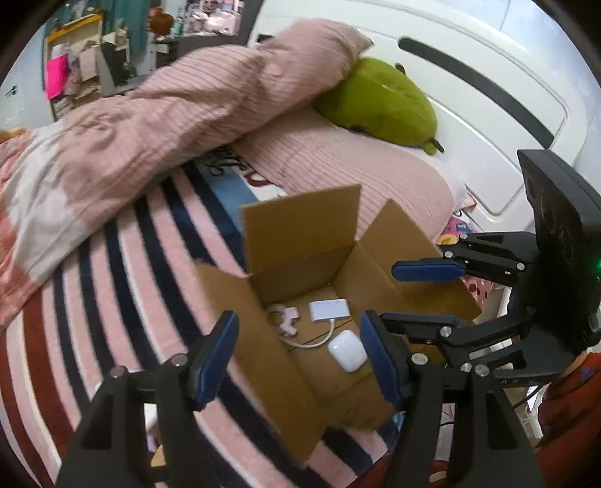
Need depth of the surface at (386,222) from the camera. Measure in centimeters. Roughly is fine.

23 cm.

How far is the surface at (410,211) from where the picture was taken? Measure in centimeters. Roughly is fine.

Its depth is about 35 cm.

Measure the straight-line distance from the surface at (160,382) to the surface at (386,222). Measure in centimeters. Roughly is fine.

I'd say 23 cm.

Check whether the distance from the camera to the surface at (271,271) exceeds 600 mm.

no

